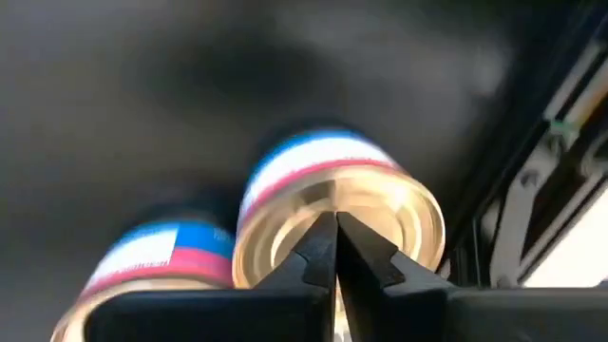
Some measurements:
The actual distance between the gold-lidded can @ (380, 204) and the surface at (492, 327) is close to 8 centimeters.
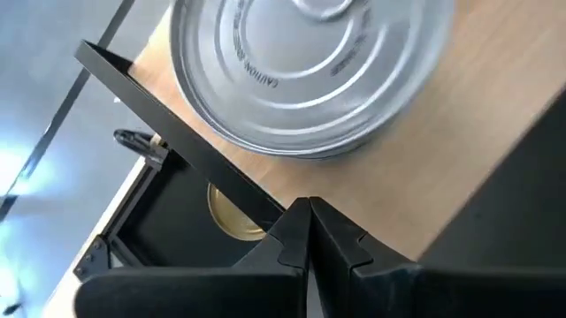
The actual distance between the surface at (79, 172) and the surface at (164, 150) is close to 160 centimeters.
